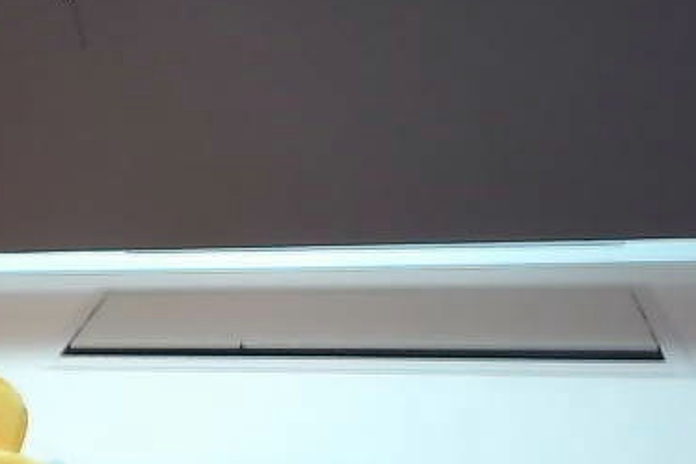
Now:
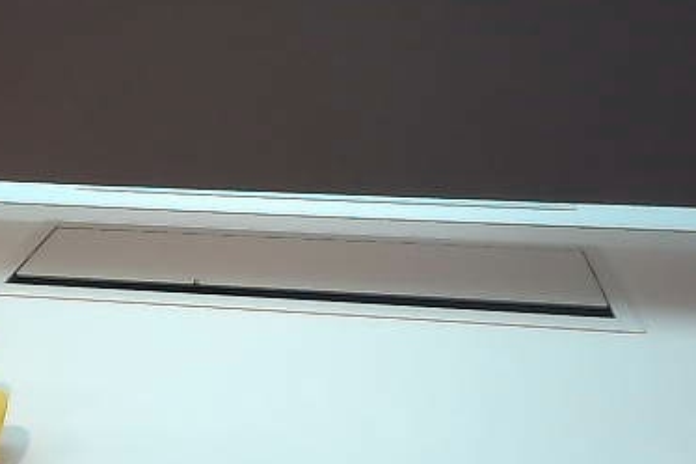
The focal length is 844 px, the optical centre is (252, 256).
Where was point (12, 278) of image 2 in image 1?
[65, 351]
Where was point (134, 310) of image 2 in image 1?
[183, 377]
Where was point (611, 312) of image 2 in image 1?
[661, 354]
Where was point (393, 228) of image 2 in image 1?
[437, 276]
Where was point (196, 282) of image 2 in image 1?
[242, 344]
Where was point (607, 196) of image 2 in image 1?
[655, 231]
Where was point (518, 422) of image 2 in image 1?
out of view
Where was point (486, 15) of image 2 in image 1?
[514, 63]
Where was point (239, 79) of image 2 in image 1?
[274, 141]
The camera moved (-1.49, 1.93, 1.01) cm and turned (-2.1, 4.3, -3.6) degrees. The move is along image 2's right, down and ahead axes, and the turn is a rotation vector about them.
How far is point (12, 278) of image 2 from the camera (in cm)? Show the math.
In image 1: (65, 351)
Lens distortion: small
Corrected for the turn = (65, 351) rotated by (2.1, -4.3, 3.6) degrees = (-7, 307)
Shift in y = 307 - 278 = 29 px
Pixels from centre = 307 - 256 = 51 px
Depth = (focal length * move down - pixels from centre * move ahead) / shift = (844 * 1.93 - 51 * 1.01) / 29 = (1628.92 - 51.51) / 29 = 1577.41 / 29 = 54.4 cm
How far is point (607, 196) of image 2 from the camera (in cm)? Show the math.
In image 1: (655, 231)
Lens distortion: small
Corrected for the turn = (655, 231) rotated by (2.1, -4.3, 3.6) degrees = (582, 224)
Shift in y = 224 - 196 = 28 px
Pixels from centre = 224 - 256 = -32 px
Depth = (focal length * move down - pixels from centre * move ahead) / shift = (844 * 1.93 - (-32) * 1.01) / 28 = (1628.92 - (-32.32)) / 28 = 1661.24 / 28 = 59.3 cm
